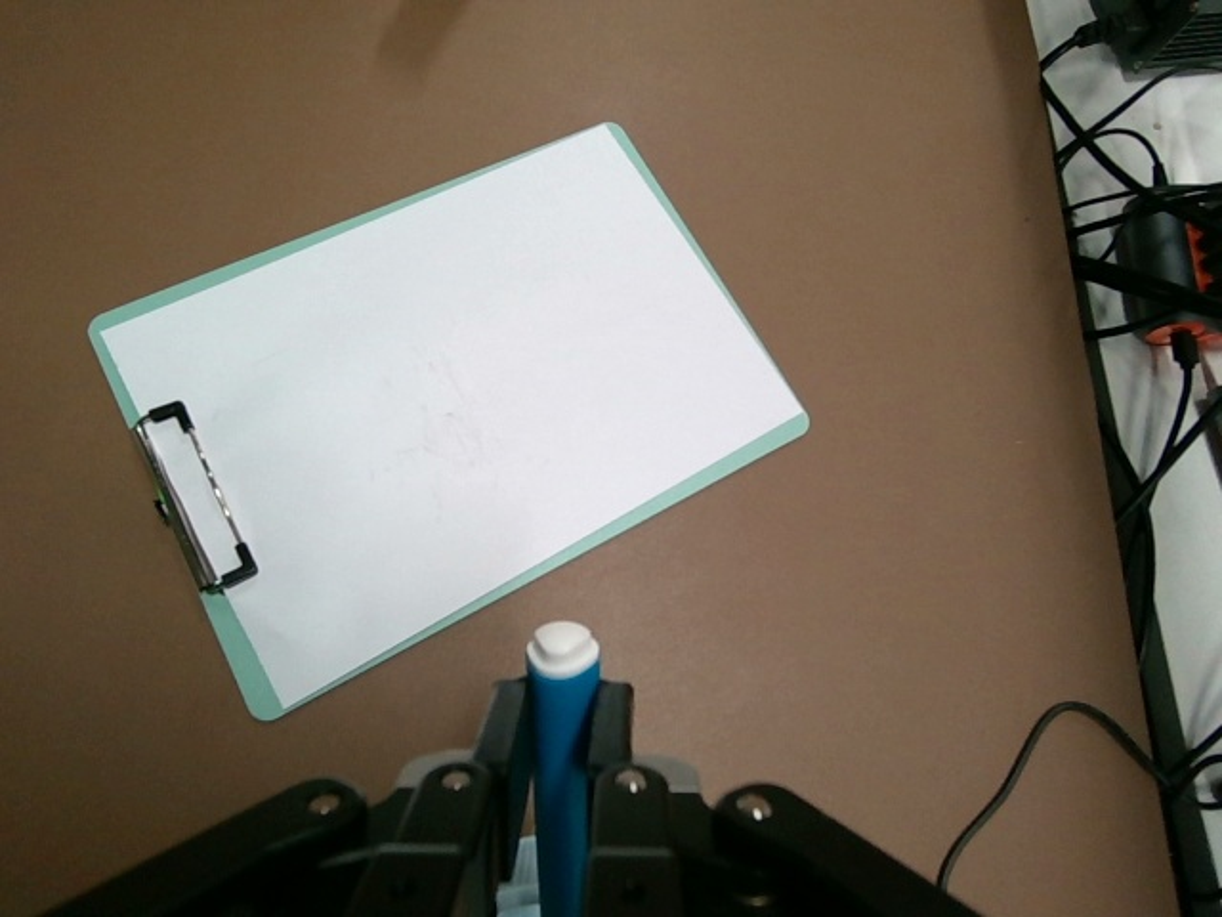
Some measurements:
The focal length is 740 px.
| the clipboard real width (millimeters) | 306 |
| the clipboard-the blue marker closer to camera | blue marker |
